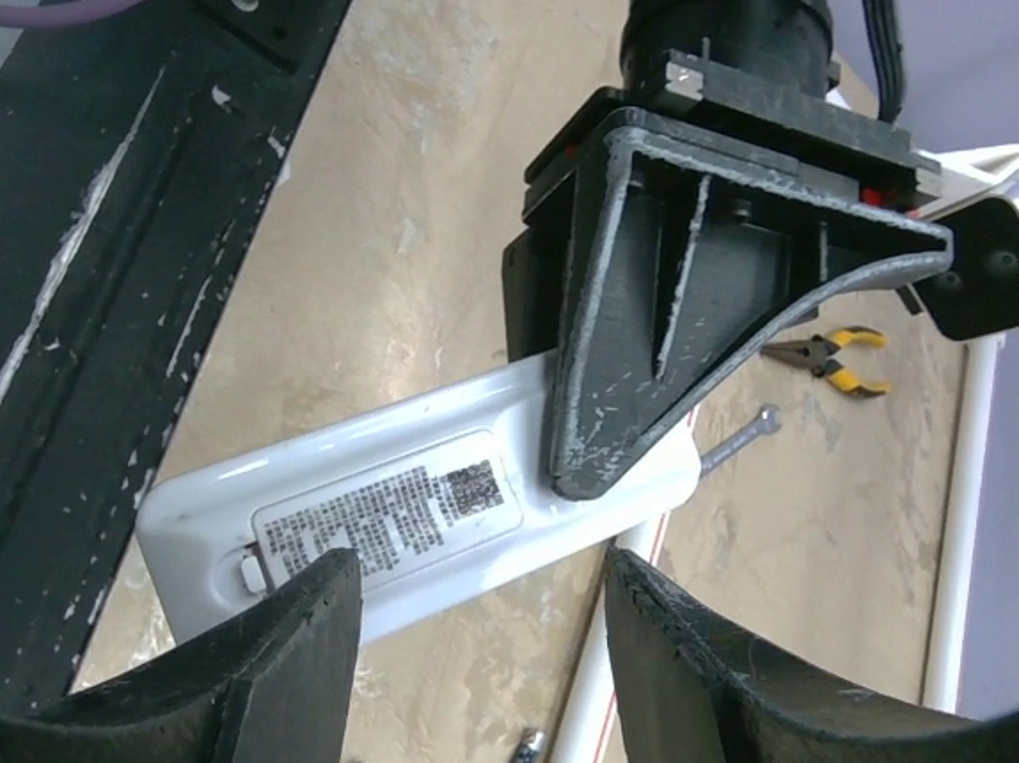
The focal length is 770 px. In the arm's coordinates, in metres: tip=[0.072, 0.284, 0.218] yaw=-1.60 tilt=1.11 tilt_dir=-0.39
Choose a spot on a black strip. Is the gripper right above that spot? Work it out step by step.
Black strip: at (27, 547)
Going straight down, the gripper lands at: (401, 566)
Error right in the picture ~ -0.059 m
Error up in the picture ~ 0.007 m
Picture right, in the arm's axes = (cos(yaw), sin(yaw)) = (cos(-1.60), sin(-1.60)) = (-0.029, -1.000)
Picture up, in the arm's axes = (-sin(yaw), cos(yaw)) = (1.000, -0.029)
Move = error right * picture right + error up * picture up = -0.059 * (-0.029, -1.000) + 0.007 * (1.000, -0.029) = (0.009, 0.059) m
Target = tip + move = (0.072, 0.284) + (0.009, 0.059) = (0.081, 0.343) m
Distance to move = sqrt(0.009**2 + 0.059**2) = 0.060 m
Lined up (within 0.02 m)? 0.060 >= 0.02, so no
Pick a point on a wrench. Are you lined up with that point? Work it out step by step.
Wrench: at (764, 426)
Going straight down, the gripper lands at: (401, 566)
Error right in the picture ~ 0.381 m
Error up in the picture ~ 0.100 m
Picture right, in the arm's axes = (cos(yaw), sin(yaw)) = (cos(-1.60), sin(-1.60)) = (-0.029, -1.000)
Picture up, in the arm's axes = (-sin(yaw), cos(yaw)) = (1.000, -0.029)
Move = error right * picture right + error up * picture up = 0.381 * (-0.029, -1.000) + 0.100 * (1.000, -0.029) = (0.089, -0.384) m
Target = tip + move = (0.072, 0.284) + (0.089, -0.384) = (0.161, -0.100) m
Distance to move = sqrt(0.089**2 + (-0.384)**2) = 0.394 m
Lined up (within 0.02 m)? 0.394 >= 0.02, so no
